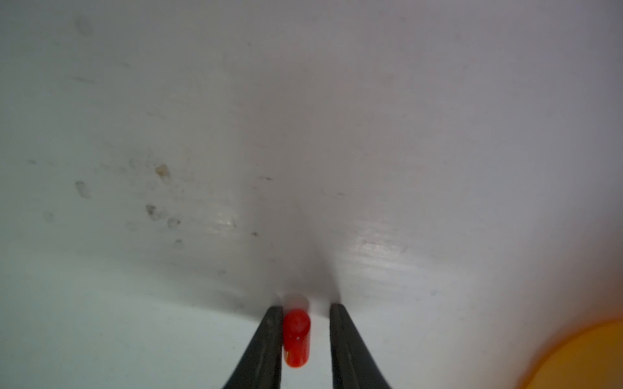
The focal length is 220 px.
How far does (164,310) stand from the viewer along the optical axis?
0.089m

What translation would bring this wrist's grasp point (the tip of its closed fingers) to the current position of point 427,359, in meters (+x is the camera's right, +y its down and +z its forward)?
(0.058, 0.027, 0.012)

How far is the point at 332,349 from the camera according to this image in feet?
0.282

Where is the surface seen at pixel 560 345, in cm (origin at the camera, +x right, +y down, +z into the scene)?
(12.2, 7.0, 10.6)

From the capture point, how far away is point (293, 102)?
61 mm

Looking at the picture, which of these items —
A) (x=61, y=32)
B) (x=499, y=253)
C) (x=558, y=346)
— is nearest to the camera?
(x=61, y=32)

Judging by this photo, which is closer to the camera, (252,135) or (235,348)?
(252,135)

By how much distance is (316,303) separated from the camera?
9.1 cm

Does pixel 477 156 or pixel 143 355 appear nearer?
pixel 477 156

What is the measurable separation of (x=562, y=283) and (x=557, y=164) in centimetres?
5.4

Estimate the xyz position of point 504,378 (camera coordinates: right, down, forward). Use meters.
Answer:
(0.103, 0.092, 0.115)

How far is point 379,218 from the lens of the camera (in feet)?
0.252

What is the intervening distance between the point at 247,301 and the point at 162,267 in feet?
0.114

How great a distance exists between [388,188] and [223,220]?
0.187ft

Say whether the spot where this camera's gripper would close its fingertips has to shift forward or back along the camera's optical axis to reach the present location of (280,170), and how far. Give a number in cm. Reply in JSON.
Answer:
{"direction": "back", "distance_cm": 2.6}

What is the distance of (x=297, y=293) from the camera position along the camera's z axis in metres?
0.089

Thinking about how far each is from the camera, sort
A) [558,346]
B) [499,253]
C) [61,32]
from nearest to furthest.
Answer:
[61,32], [499,253], [558,346]

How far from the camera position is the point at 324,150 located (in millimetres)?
67

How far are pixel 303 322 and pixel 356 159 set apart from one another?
0.065 metres

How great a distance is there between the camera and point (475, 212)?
7.6 cm

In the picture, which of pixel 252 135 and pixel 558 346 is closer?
pixel 252 135

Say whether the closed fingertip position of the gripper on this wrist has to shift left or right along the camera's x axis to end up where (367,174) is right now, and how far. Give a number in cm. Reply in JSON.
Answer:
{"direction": "right", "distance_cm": 1.9}

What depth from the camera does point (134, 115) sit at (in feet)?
0.201

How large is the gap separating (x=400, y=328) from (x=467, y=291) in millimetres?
32

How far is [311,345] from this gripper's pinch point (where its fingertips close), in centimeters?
1.7

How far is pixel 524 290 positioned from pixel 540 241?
0.077 feet

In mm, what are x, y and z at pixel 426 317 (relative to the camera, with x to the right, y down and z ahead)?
(52, 52, 96)
